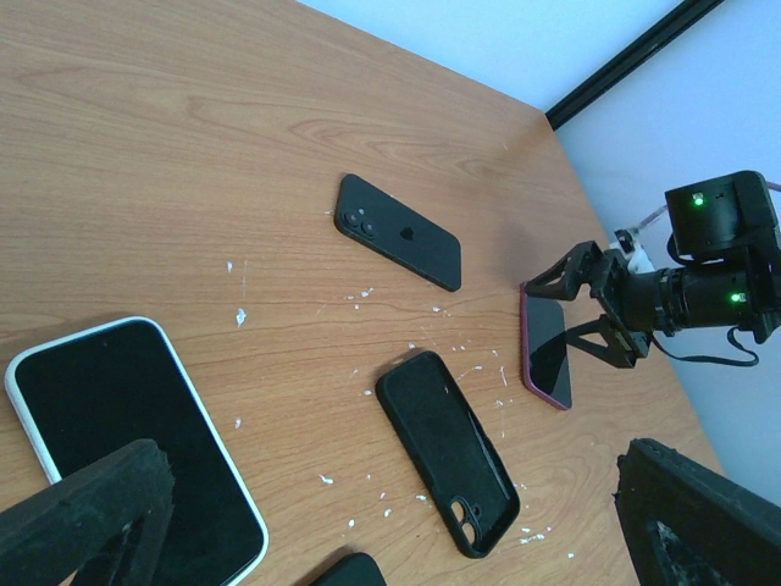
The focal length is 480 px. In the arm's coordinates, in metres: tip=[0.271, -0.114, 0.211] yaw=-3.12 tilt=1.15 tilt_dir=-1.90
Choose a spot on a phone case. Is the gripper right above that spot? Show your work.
Phone case: at (457, 460)
Where the gripper would land: (139, 555)
Offset right in the picture ≈ 0.215 m
Offset up in the picture ≈ 0.080 m
Picture right, in the arm's axes = (cos(yaw), sin(yaw)) = (cos(-3.12), sin(-3.12)) = (-1.000, -0.022)
Picture up, in the arm's axes = (-sin(yaw), cos(yaw)) = (0.022, -1.000)
Move = offset right × picture right + offset up × picture up = 0.215 × (-1.000, -0.022) + 0.080 × (0.022, -1.000) = (-0.213, -0.085) m
Goal = tip + move = (0.271, -0.114) + (-0.213, -0.085) = (0.058, -0.199) m
Distance to move = √((-0.213)² + (-0.085)²) = 0.229 m
Lined up (within 0.02 m)? 0.229 ≥ 0.02, so no
